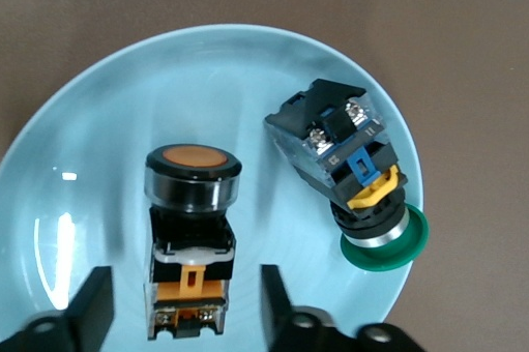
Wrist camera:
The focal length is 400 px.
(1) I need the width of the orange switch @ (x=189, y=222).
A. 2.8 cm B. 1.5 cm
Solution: A
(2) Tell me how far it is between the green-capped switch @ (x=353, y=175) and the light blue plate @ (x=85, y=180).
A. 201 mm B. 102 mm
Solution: B
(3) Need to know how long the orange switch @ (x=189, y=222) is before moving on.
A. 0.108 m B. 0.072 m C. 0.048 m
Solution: B
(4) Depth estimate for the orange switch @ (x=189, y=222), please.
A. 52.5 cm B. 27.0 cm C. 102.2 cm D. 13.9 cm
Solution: D
